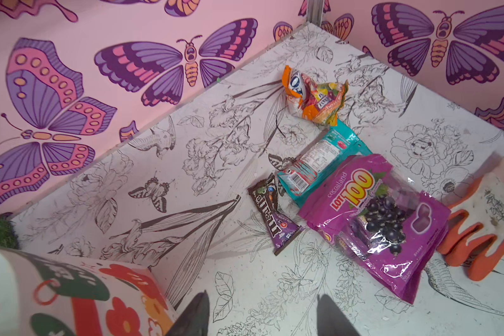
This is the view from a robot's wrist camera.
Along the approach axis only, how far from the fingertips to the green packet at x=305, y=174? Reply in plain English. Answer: The along-axis distance from the fingertips to the green packet at x=305, y=174 works out to 0.278 m.
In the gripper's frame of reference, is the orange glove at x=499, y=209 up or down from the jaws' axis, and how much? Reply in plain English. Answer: The up/down offset of the orange glove at x=499, y=209 from the tool axis, in gripper coordinates, is 0.089 m down.
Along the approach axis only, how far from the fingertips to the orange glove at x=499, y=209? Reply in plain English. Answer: The along-axis distance from the fingertips to the orange glove at x=499, y=209 works out to 0.211 m.
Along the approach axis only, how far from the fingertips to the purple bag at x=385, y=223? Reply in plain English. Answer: The along-axis distance from the fingertips to the purple bag at x=385, y=223 works out to 0.170 m.
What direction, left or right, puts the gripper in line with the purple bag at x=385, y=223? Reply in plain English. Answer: To reach the purple bag at x=385, y=223, the hand has to go right.
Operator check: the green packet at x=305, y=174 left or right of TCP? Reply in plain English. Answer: To grasp the green packet at x=305, y=174, the jaws have to slide right.
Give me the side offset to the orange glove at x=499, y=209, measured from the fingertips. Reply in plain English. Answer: The lateral shift required before the jaws line up with the orange glove at x=499, y=209 is 0.362 m to the right.
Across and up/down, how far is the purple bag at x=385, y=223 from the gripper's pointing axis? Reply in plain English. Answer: The in-plane displacement from the gripper axis to the purple bag at x=385, y=223 amounts to 0.165 m to the right and 0.082 m down.
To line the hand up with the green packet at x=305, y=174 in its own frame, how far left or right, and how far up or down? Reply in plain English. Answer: To center the green packet at x=305, y=174 on the tool axis, the gripper moves 0.075 m to the right and 0.064 m down.
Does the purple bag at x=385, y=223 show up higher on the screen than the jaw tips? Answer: Yes.
